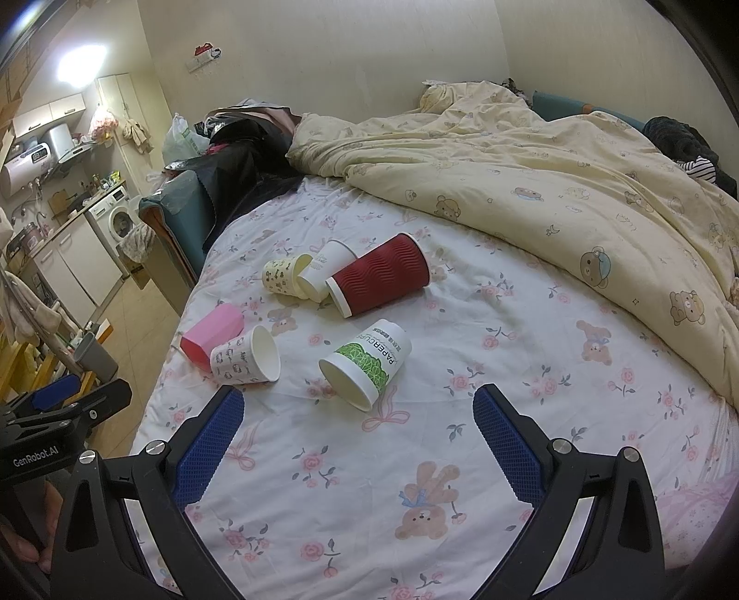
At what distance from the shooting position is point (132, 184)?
6.569 ft

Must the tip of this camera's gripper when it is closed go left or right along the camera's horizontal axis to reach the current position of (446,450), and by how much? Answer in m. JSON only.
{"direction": "right", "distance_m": 0.082}

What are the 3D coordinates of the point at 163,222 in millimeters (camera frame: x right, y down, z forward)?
(-411, -179, 479)

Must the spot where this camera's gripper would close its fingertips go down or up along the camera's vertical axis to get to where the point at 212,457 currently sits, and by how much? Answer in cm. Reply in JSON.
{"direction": "down", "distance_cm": 1.7}

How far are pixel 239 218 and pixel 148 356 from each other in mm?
1012

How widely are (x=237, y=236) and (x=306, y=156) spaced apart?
18.04 inches

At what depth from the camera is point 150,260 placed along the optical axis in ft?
2.56

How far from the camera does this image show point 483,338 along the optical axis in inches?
12.51

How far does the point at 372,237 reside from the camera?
52.8 centimetres

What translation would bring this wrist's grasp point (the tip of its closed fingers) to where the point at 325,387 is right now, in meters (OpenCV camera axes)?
(-0.038, 0.055, 0.188)

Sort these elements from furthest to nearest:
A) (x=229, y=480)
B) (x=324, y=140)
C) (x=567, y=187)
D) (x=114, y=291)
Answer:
1. (x=114, y=291)
2. (x=324, y=140)
3. (x=567, y=187)
4. (x=229, y=480)

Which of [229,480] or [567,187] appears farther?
[567,187]

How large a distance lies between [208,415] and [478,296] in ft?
1.16

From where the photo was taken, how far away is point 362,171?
2.153 feet

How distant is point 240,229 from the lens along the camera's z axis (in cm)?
64.4

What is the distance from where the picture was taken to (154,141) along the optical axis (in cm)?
215.5

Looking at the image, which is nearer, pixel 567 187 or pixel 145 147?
pixel 567 187

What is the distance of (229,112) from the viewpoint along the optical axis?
1.02 meters

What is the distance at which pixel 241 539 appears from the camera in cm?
18.9

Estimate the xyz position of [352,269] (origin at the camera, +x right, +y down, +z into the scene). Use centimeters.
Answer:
(-0.8, -5.0, 37.0)

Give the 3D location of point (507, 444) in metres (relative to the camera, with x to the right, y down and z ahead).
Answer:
(0.051, 0.047, 0.079)

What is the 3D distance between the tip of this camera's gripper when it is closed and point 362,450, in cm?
16.3

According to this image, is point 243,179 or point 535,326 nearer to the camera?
point 535,326

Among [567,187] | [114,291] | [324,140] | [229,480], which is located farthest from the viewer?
[114,291]

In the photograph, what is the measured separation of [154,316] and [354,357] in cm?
166.1

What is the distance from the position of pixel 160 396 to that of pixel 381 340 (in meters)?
0.32

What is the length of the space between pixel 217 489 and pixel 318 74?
5.660 feet
